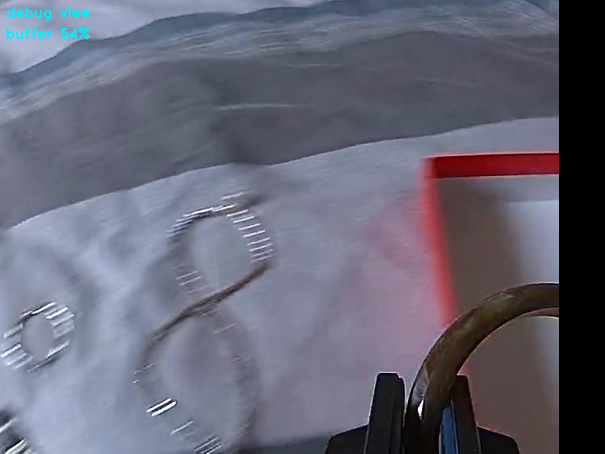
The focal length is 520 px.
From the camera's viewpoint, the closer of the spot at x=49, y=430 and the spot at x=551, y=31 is the spot at x=49, y=430.
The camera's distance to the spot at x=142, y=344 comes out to 26.3cm.
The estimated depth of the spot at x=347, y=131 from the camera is 35.6cm.
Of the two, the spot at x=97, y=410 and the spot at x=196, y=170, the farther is the spot at x=196, y=170.
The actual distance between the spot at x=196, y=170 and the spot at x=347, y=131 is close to 10.7cm.
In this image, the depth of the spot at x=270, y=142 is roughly 35.5cm.
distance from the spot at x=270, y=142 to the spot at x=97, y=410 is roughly 20.5cm
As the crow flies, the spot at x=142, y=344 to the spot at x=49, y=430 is 7.0cm.
